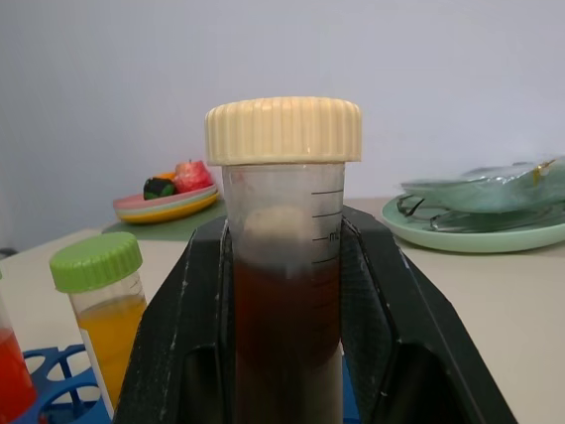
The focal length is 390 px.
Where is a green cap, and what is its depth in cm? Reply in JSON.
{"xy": [94, 263], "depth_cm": 13.5}
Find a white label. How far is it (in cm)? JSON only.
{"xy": [83, 333], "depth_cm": 14.7}
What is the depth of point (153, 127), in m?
0.831
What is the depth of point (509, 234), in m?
0.313
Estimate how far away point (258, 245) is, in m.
0.079
